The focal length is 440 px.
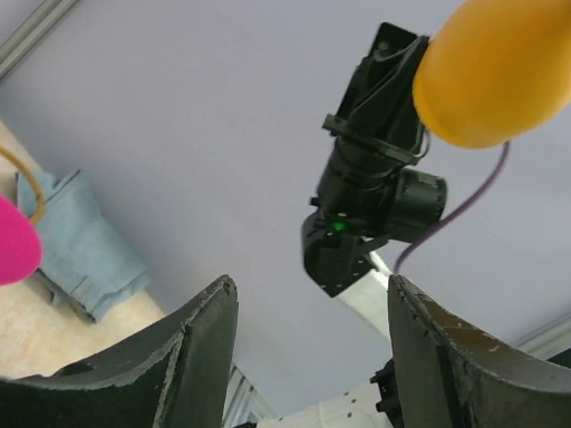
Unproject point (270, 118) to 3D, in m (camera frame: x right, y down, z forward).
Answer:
(-0.026, -0.170, 0.786)

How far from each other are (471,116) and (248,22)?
624 mm

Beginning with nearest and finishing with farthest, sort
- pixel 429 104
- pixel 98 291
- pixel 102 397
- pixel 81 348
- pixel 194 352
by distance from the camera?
1. pixel 102 397
2. pixel 194 352
3. pixel 429 104
4. pixel 81 348
5. pixel 98 291

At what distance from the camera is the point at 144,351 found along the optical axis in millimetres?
84

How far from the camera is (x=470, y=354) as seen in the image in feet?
0.26

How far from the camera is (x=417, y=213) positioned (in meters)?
0.40

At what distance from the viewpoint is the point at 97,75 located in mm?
827

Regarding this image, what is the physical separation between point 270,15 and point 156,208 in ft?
1.35

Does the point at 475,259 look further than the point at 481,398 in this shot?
Yes

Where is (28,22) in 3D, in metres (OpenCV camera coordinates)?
(-0.458, -0.341, 0.810)

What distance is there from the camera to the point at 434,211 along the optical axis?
0.40 m

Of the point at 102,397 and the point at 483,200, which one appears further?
the point at 483,200

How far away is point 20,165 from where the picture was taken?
0.967 ft

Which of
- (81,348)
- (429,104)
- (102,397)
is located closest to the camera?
(102,397)

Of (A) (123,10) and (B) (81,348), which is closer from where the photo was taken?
(B) (81,348)

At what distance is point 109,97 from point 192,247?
31.9cm

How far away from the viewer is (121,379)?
6.6cm

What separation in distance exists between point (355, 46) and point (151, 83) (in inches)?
14.63

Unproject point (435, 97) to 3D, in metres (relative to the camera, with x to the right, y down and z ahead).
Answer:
(0.085, -0.066, 0.243)

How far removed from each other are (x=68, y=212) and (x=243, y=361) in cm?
44.8

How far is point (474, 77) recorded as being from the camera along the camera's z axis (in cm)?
21.0

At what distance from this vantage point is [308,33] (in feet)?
2.45

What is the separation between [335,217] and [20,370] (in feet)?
1.49
